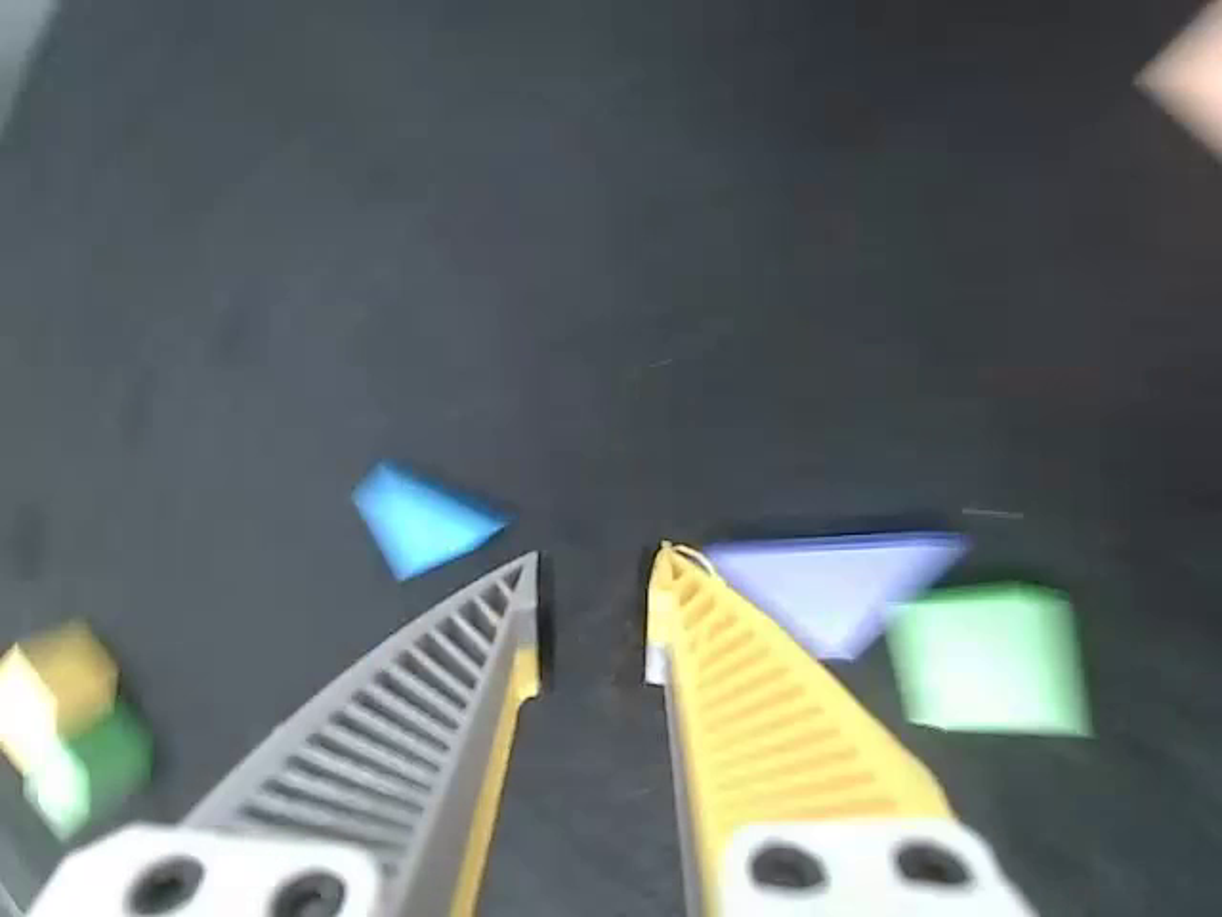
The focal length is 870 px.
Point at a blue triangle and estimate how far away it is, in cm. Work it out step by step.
Position in the image: (424, 522)
Opposite edges: (404, 469), (456, 558)
Span in the image = sqrt((456 - 404)^2 + (558 - 469)^2) = 103 px
Real span ≈ 3.3 cm
Depth = focal length * real span / span in the image = 870 * 3.3 / 103 = 27.9 cm
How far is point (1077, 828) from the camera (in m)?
0.228
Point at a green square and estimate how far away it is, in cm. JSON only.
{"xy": [991, 660], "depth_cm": 21.7}
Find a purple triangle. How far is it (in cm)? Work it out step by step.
Position in the image: (831, 575)
Opposite edges: (834, 537), (841, 659)
Span in the image = sqrt((841 - 834)^2 + (659 - 537)^2) = 122 px
Real span ≈ 3.5 cm
Depth = focal length * real span / span in the image = 870 * 3.5 / 122 = 25.0 cm
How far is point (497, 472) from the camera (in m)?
0.267
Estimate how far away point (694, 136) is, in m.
0.223
